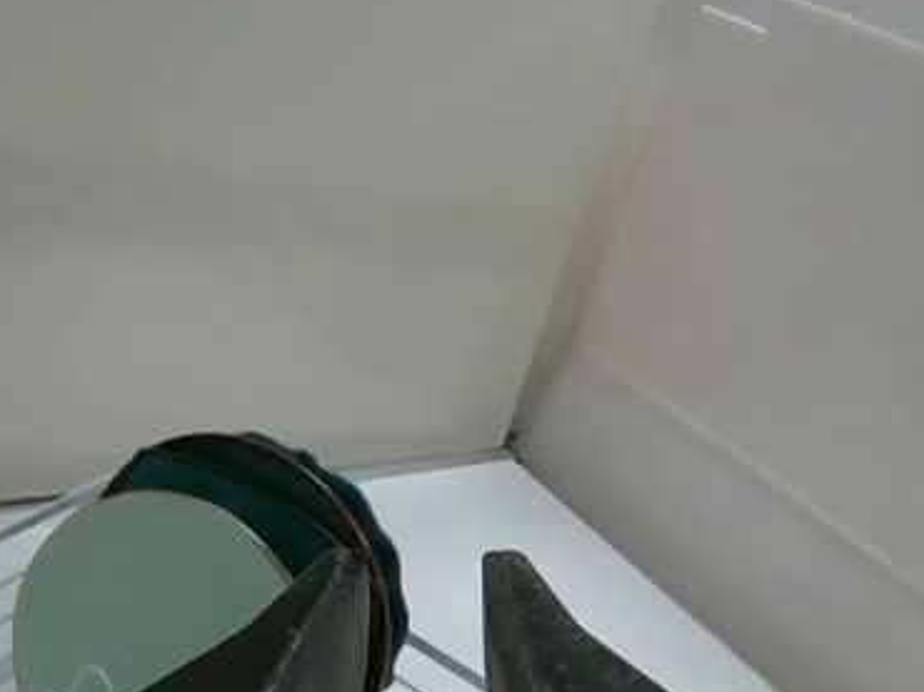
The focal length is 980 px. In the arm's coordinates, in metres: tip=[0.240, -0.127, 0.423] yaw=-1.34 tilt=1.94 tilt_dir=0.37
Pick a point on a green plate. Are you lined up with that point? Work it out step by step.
Green plate: pixel (143, 580)
Where the gripper would land, going straight down: below the picture
Gap right in the picture: about -0.082 m
Gap up in the picture: about 0.311 m
Picture right, in the arm's axes = (cos(yaw), sin(yaw)) = (cos(-1.34), sin(-1.34)) = (0.229, -0.973)
Picture up, in the arm's axes = (-sin(yaw), cos(yaw)) = (0.973, 0.229)
Move = gap right * picture right + gap up * picture up = -0.082 * (0.229, -0.973) + 0.311 * (0.973, 0.229) = (0.284, 0.151) m
Goal = tip + move = (0.240, -0.127) + (0.284, 0.151) = (0.524, 0.024) m
Length of the move = sqrt(0.284^2 + 0.151^2) = 0.322 m
Lined up (within 0.02 m)? 0.322 >= 0.02, so no
